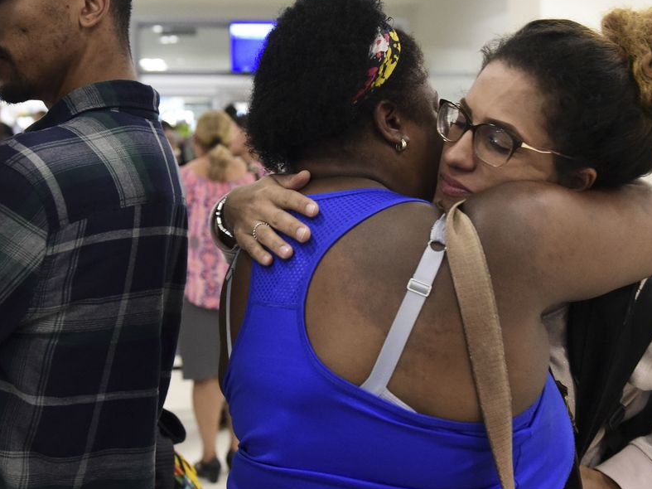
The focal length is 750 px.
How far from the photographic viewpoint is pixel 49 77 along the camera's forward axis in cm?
117

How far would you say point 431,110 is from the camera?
1.15m

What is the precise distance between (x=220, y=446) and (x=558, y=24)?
11.9ft

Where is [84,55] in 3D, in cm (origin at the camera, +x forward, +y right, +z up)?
(118, -39, 31)

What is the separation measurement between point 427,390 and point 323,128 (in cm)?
37

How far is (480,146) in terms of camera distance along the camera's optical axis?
109cm

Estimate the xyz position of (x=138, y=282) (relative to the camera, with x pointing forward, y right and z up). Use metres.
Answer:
(1.09, -0.27, -0.05)

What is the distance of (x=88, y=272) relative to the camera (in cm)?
102

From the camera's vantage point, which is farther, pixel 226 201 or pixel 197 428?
pixel 197 428

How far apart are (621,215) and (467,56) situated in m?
12.7

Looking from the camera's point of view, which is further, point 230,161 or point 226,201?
point 230,161

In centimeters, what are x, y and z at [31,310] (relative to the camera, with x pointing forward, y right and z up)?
(98, -39, -9)

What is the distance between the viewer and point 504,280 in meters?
0.88

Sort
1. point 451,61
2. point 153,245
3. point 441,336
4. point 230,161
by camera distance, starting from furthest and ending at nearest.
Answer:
point 451,61, point 230,161, point 153,245, point 441,336

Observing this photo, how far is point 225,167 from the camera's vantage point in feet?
13.0

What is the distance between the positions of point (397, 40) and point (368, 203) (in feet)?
0.86

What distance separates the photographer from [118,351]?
107 cm

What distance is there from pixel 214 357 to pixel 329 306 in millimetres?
3058

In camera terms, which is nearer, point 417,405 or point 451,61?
point 417,405

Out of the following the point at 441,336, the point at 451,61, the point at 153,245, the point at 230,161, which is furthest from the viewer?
the point at 451,61

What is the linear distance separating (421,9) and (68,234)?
1589cm

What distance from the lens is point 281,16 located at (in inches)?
42.9

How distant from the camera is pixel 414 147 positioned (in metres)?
1.12
